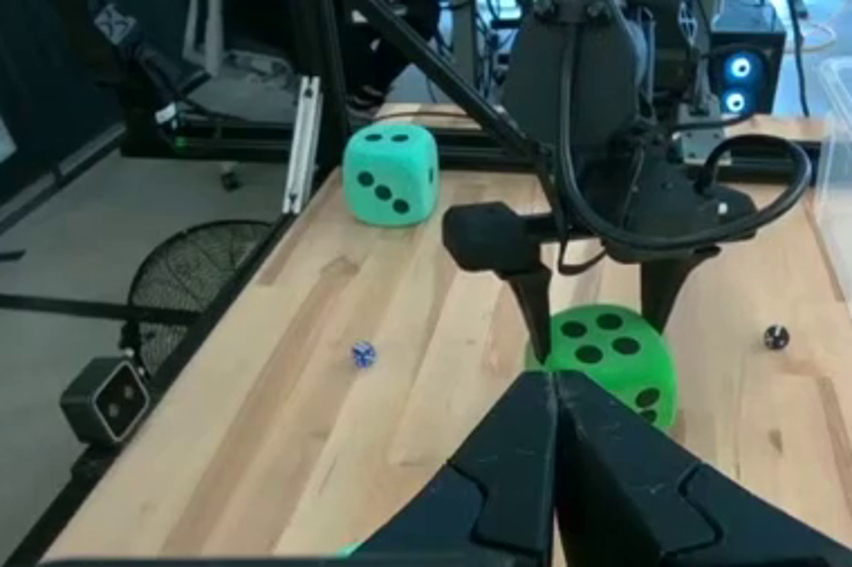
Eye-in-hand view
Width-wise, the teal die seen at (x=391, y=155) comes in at 9.0 cm.
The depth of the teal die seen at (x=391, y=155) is 69.6 cm.
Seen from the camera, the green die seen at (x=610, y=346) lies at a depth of 45.3 cm.
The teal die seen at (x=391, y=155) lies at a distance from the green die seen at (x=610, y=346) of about 33.7 cm.
